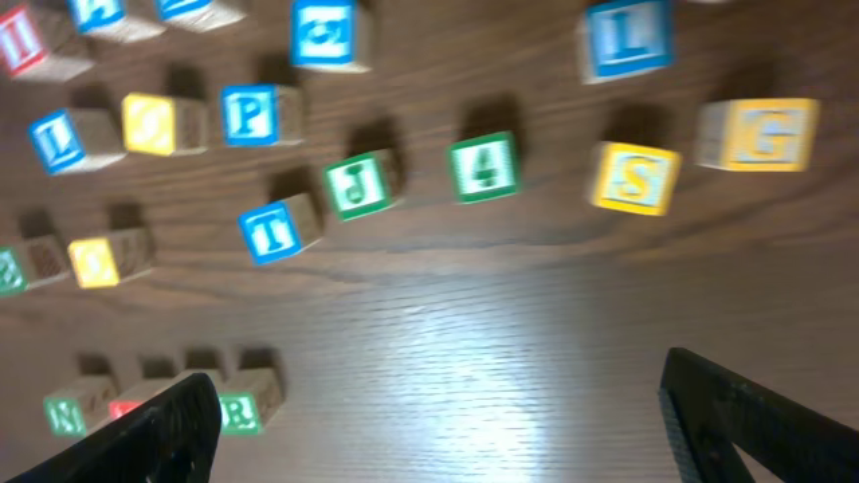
If the small wooden cube at 75,404 stays put, does the yellow cube at 756,129 need a nudge closer to the camera or farther from the camera to meet it?
farther

Which way, closer to the camera or farther from it, must the small wooden cube at 75,404 be carried to arrive at the yellow block at 639,168?
closer

In this wrist-camera shot, is the small wooden cube at 75,404 to the right or the left of the yellow block at 639,168?
left

